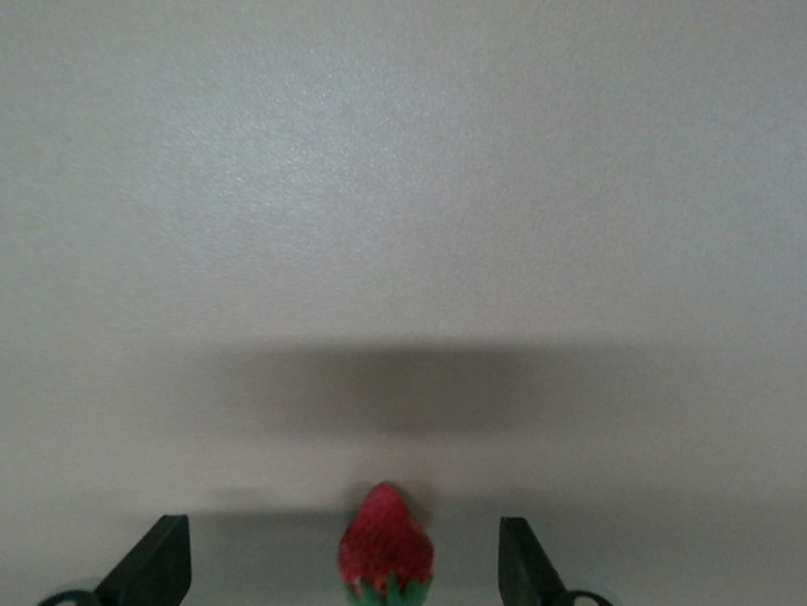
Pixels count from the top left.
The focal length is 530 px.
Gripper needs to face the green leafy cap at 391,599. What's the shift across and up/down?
14 millimetres to the right, 19 millimetres down
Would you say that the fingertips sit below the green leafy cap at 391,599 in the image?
no
